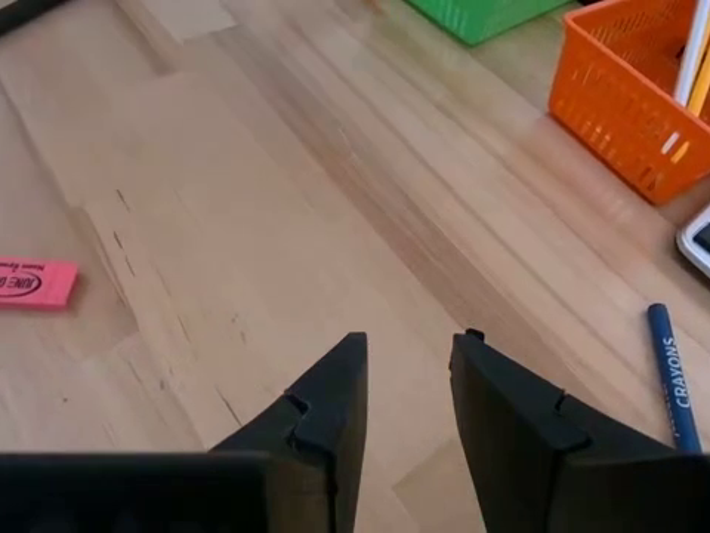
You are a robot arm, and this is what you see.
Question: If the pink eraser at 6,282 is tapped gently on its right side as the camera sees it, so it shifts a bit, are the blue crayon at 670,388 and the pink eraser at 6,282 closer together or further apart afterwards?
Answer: Further apart

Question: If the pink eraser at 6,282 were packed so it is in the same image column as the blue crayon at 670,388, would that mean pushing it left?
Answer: No

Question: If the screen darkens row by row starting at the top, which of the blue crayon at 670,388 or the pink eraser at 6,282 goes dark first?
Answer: The pink eraser

